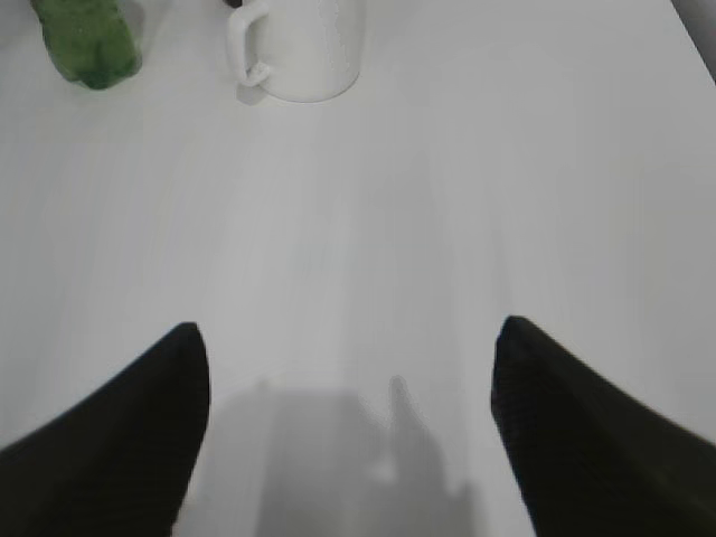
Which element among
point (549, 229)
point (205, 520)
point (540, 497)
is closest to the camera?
point (540, 497)

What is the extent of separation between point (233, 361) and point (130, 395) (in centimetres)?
19.7

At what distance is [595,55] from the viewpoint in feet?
1.425

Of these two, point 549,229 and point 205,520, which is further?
point 549,229

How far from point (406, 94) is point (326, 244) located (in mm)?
146

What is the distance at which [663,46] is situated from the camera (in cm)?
44.3

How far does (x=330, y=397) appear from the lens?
0.893 ft

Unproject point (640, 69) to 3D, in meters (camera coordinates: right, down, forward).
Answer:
(0.215, -0.137, 0.425)

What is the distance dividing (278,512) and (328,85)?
274 millimetres

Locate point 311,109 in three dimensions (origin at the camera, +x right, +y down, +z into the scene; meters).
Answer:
(-0.035, -0.099, 0.391)

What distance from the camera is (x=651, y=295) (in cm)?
31.2

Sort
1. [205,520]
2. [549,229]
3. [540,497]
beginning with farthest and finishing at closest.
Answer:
1. [549,229]
2. [205,520]
3. [540,497]

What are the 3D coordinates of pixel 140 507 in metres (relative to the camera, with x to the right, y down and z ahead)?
(-0.034, 0.040, 0.085)

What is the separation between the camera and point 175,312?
11.62 inches

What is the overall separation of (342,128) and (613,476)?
0.329 meters

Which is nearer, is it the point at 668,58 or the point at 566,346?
the point at 566,346

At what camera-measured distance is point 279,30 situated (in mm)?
355

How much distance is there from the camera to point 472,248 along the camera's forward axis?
0.326 meters

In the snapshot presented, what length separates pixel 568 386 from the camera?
89mm

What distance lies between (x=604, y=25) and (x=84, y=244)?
42.7cm

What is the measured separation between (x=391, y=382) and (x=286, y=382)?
0.172 feet

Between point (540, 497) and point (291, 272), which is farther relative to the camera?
point (291, 272)

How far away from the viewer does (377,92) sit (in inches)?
15.86
